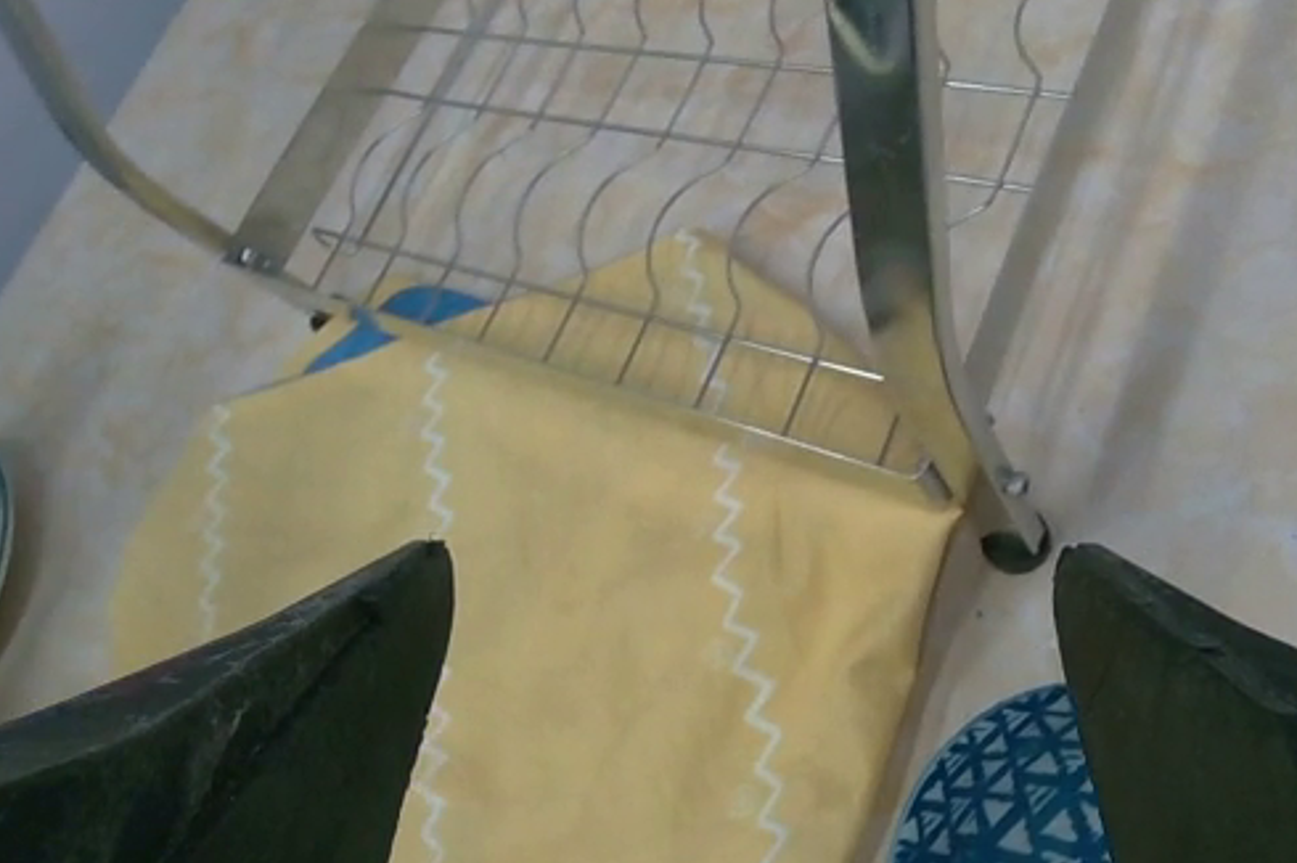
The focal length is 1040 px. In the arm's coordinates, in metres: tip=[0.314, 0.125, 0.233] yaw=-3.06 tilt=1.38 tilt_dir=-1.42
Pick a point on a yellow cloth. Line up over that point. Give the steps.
Yellow cloth: pixel (689, 628)
Going straight down, the gripper lands at: (988, 756)
Gap right in the picture ≈ -0.109 m
Gap up in the picture ≈ 0.058 m
Picture right, in the arm's axes = (cos(yaw), sin(yaw)) = (cos(-3.06), sin(-3.06)) = (-0.997, -0.082)
Picture up, in the arm's axes = (-sin(yaw), cos(yaw)) = (0.082, -0.997)
Move = gap right × picture right + gap up × picture up = -0.109 × (-0.997, -0.082) + 0.058 × (0.082, -0.997) = (0.113, -0.049) m
Target = tip + move = (0.314, 0.125) + (0.113, -0.049) = (0.427, 0.076) m
Length of the move = √(0.113² + (-0.049)²) = 0.123 m
Lined up before the move (within 0.02 m)? 0.123 ≥ 0.02, so no
